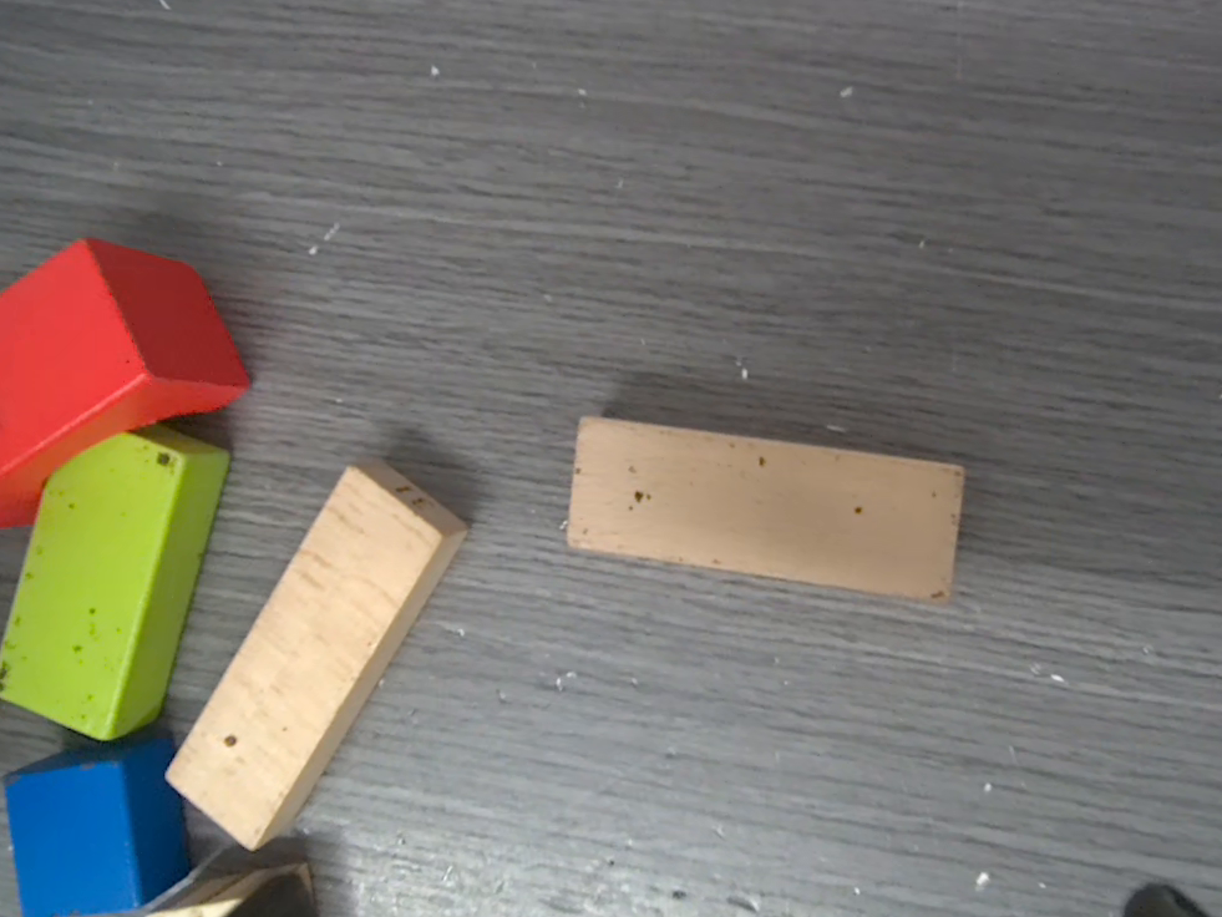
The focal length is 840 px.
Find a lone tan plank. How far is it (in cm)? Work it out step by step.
Location: (764, 510)
Edge pixels: (571, 482), (958, 535)
Span in the image = √((958 − 571)² + (535 − 482)²) = 391 px
Physical span ≈ 7.3 cm
Depth = focal length × physical span ÷ span in the image = 840 × 7.3 ÷ 391 = 15.7 cm
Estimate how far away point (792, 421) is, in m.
0.170
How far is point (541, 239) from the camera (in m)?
0.176
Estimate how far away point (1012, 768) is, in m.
0.166
